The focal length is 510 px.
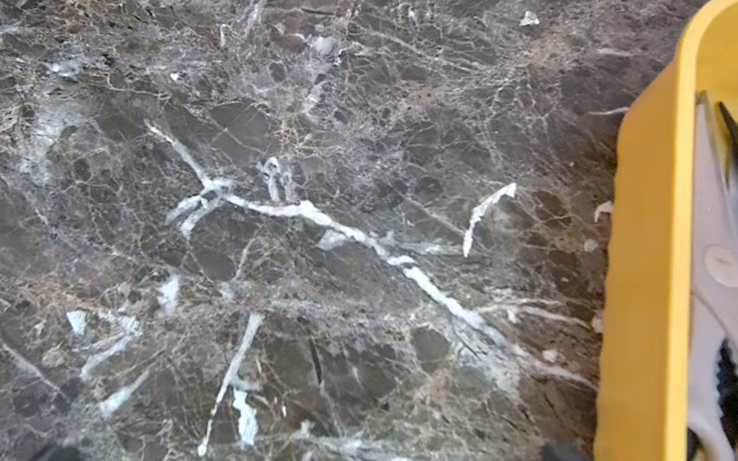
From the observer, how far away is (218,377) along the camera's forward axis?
212mm

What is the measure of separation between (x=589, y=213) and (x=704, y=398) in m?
0.081

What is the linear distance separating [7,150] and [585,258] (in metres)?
0.272

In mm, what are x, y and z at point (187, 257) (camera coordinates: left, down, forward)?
(82, 11, 221)

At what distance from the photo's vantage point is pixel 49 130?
0.226 metres

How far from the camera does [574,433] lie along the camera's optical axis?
0.227 m

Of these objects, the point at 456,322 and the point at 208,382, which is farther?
the point at 456,322

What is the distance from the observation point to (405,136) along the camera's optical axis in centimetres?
25.1

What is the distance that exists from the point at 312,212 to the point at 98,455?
12.6 cm

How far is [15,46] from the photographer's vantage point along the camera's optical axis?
0.770 feet

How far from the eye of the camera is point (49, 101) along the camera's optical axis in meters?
0.230

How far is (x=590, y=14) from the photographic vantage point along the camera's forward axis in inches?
11.18

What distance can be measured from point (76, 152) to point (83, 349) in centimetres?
8.6

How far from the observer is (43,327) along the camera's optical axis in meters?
0.206

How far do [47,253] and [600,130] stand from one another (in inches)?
10.49

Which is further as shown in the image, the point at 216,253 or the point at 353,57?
the point at 353,57

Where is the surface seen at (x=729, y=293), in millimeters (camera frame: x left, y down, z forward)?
(-140, 22, 223)

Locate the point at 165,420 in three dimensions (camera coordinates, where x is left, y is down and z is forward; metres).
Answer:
(0.083, 0.071, 0.205)

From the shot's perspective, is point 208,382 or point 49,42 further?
point 49,42

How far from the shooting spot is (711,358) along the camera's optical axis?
0.215 m

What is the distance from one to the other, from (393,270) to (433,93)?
88 mm
